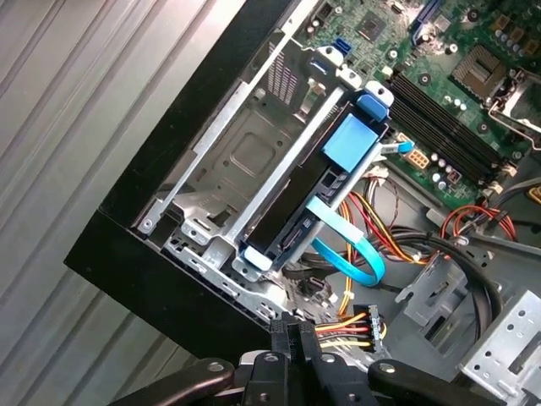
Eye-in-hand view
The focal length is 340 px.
Compute the depth of the disk seen at (292, 207) in camera coordinates. [inches] Round it. Digits only. 8
Compute the depth of pixel (341, 385) in camera coordinates. [inches] Round it. Digits only. 4
Compute the depth of the motherboard seen at (439, 76) in camera coordinates. [inches] Round it. Digits only. 13
